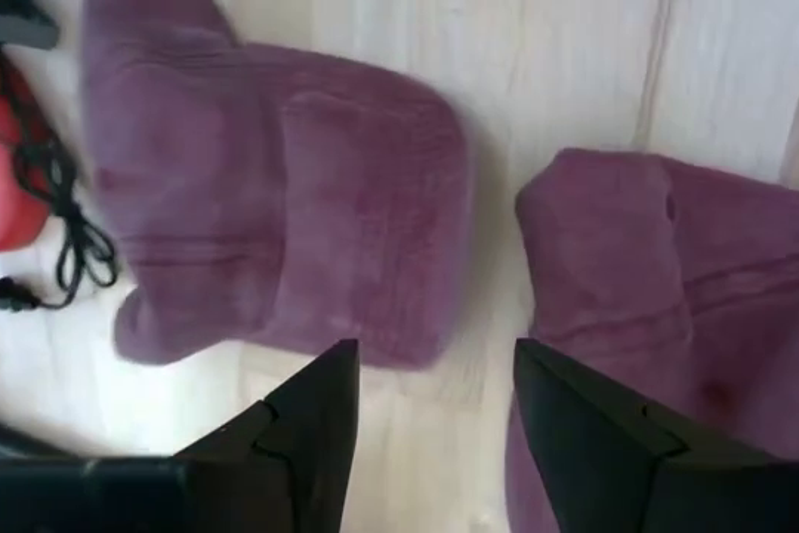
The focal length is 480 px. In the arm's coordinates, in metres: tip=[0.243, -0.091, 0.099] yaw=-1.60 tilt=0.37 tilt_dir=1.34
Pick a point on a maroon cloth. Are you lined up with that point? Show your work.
Maroon cloth: pixel (283, 156)
Spot straight below the gripper: (507, 246)
Error right in the image ~ -0.099 m
Error up in the image ~ 0.039 m
Image right, in the arm's axes = (cos(yaw), sin(yaw)) = (cos(-1.60), sin(-1.60)) = (-0.029, -1.000)
Image up, in the arm's axes = (-sin(yaw), cos(yaw)) = (1.000, -0.029)
Move = error right * image right + error up * image up = -0.099 * (-0.029, -1.000) + 0.039 * (1.000, -0.029) = (0.042, 0.098) m
Goal = tip + move = (0.243, -0.091) + (0.042, 0.098) = (0.285, 0.007) m
Length of the move = sqrt(0.042**2 + 0.098**2) = 0.107 m
Lined up (within 0.02 m)? 0.107 >= 0.02, so no
